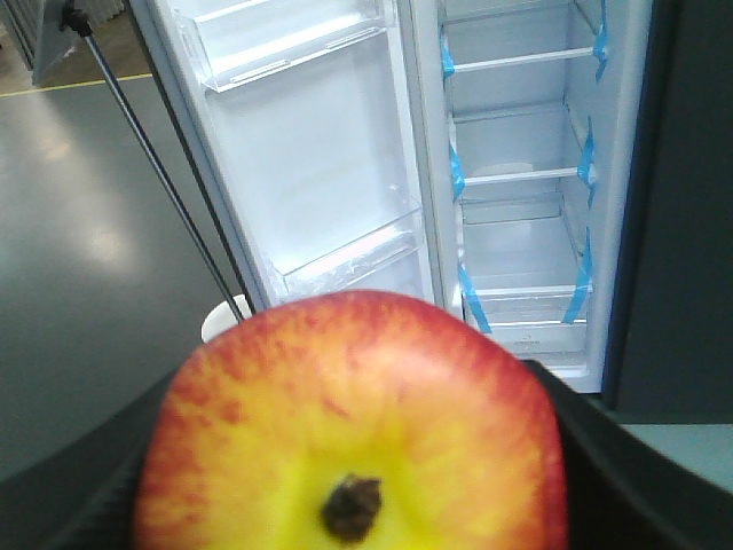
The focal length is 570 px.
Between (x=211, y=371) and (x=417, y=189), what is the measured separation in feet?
2.996

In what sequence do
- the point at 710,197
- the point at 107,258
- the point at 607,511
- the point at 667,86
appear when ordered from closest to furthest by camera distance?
the point at 607,511 < the point at 667,86 < the point at 710,197 < the point at 107,258

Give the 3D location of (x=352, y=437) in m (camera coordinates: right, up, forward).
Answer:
(-0.002, -0.026, 0.081)

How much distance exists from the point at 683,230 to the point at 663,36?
354 mm

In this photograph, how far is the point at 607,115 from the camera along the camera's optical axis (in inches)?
42.04

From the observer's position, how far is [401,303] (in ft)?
0.317

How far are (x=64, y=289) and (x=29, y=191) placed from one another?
1.082 m

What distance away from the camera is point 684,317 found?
115.6 cm

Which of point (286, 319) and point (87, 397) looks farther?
point (87, 397)

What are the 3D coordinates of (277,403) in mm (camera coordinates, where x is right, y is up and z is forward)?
(-13, -22, 83)

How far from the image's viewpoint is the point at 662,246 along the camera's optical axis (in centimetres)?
105.3

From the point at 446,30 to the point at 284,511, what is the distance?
1347mm

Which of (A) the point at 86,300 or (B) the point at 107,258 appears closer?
(A) the point at 86,300

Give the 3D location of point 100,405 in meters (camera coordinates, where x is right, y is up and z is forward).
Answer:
(-0.825, -0.460, 1.782)

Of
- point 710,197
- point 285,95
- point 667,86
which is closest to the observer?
point 285,95

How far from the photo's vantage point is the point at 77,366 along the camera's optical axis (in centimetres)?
194.2

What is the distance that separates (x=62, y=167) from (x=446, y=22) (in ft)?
9.007

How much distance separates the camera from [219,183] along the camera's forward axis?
80.6 cm

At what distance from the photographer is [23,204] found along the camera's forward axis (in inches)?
117.45

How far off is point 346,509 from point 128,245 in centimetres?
261.7

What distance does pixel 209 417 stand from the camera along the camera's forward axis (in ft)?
0.276

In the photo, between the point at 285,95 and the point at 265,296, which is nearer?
the point at 285,95

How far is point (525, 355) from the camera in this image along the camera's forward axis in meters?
1.365
